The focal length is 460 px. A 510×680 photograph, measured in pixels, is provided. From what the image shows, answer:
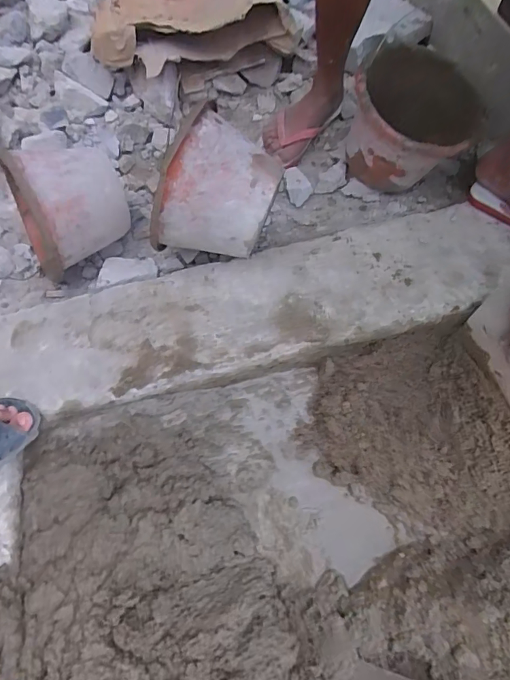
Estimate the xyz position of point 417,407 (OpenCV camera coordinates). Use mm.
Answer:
(268, 112, 755)

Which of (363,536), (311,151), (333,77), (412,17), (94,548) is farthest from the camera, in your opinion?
(412,17)

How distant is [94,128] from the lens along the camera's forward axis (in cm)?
108.3

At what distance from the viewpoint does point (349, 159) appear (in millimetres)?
942

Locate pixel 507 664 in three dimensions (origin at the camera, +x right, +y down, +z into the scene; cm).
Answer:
(30.3, 39.0, 54.9)

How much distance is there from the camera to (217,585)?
2.126 feet

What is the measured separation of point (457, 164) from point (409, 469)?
67.3 centimetres

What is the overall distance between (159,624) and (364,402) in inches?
16.92

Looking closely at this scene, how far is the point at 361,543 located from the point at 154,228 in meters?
0.581

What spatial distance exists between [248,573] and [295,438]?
21.0 centimetres

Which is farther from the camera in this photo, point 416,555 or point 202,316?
point 202,316

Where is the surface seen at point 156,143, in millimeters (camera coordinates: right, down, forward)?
(-225, -445, 1039)

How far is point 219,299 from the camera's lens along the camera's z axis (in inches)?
30.58

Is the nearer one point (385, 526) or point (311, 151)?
point (385, 526)

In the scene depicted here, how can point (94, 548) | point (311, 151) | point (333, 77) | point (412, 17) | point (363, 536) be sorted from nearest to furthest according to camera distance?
point (94, 548) < point (363, 536) < point (333, 77) < point (311, 151) < point (412, 17)

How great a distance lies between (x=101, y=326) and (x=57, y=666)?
46.7 cm

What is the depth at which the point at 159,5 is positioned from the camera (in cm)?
110.6

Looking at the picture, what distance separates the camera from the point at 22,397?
71.4cm

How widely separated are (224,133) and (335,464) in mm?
538

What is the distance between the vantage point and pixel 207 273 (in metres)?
0.806

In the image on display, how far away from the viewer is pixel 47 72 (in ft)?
3.680

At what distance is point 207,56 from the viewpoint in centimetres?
102.3

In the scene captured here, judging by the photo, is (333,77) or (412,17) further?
(412,17)
